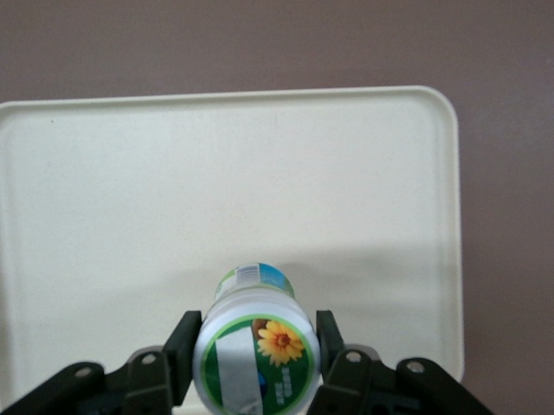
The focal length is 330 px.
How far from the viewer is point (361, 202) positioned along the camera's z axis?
0.28 metres

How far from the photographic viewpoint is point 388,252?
0.934 ft

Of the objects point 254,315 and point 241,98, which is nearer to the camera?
point 254,315

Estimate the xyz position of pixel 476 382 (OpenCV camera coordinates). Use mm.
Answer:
(175, 156, 295)

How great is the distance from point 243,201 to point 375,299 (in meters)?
0.14

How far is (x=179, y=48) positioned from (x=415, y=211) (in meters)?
0.24

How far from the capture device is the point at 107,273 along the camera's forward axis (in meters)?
0.28

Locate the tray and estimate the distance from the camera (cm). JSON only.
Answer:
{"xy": [131, 189], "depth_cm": 27.3}

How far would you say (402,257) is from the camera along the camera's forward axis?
0.936 ft

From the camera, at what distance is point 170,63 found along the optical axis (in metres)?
0.27

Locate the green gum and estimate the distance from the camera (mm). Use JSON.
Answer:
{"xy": [256, 353], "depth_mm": 133}

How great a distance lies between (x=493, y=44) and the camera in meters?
0.28

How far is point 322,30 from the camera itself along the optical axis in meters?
0.28

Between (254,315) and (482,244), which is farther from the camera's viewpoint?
(482,244)

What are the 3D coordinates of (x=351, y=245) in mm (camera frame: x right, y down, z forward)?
(60, 32, 283)

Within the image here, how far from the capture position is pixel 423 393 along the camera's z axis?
0.291 ft

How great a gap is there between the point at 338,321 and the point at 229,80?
8.75 inches

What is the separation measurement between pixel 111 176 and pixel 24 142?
0.245 ft
